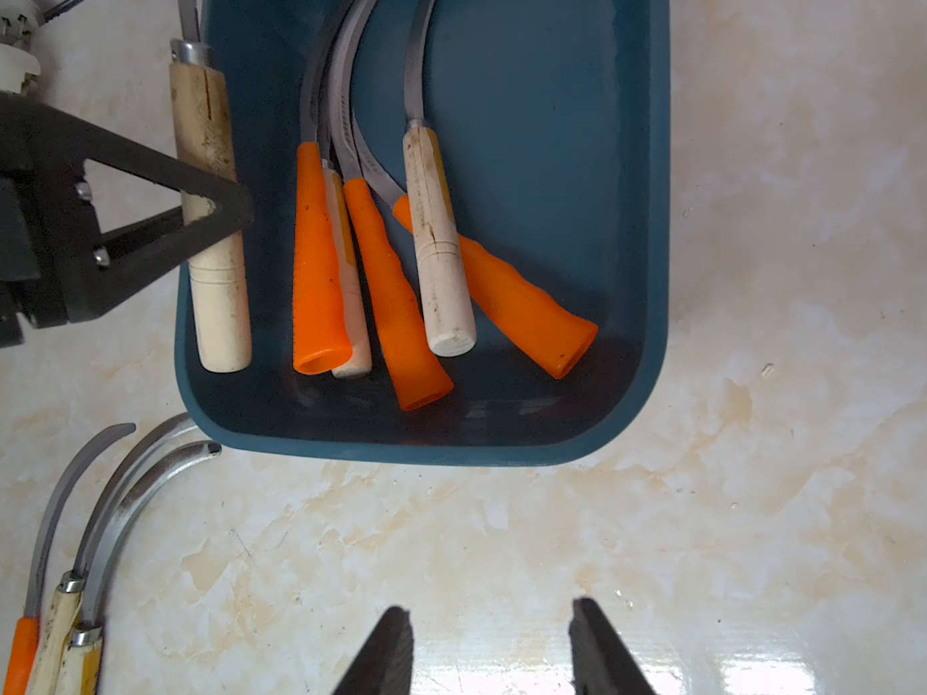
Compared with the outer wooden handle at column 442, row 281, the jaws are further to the right in the image.
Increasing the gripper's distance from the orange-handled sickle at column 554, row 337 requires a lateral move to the left.
